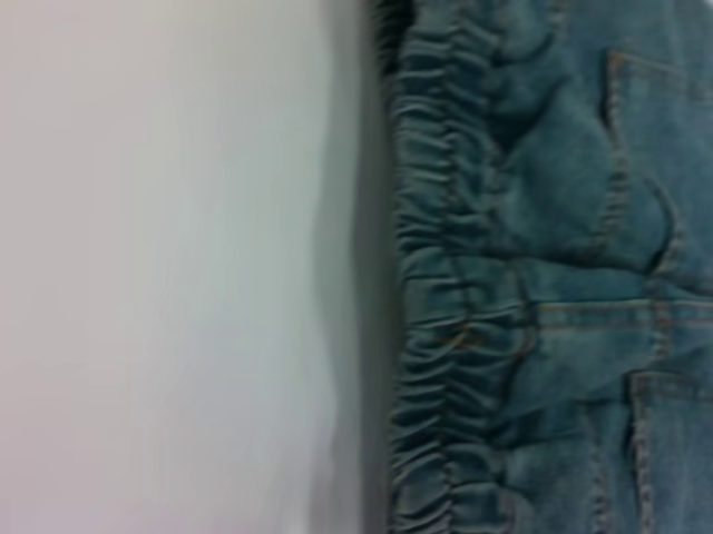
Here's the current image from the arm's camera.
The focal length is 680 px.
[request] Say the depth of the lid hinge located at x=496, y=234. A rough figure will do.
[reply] not in this picture
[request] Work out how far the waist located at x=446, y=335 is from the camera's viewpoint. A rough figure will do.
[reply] 22 cm
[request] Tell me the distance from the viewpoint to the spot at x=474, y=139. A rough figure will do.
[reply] 24 cm
